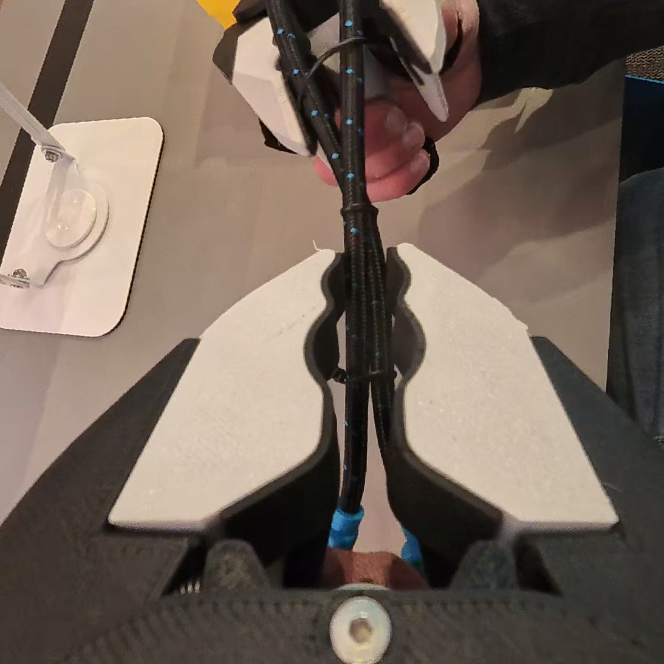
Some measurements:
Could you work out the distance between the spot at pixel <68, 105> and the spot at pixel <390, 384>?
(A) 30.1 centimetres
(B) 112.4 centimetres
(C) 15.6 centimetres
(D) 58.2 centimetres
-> (D) 58.2 centimetres
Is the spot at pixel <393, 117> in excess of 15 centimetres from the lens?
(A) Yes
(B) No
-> (A) Yes
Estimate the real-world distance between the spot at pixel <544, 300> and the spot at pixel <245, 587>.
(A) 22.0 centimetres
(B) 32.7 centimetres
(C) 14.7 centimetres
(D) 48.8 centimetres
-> (B) 32.7 centimetres
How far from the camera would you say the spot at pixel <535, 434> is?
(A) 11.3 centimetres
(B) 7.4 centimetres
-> (B) 7.4 centimetres
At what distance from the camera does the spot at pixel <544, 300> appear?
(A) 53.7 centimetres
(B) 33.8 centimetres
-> (B) 33.8 centimetres
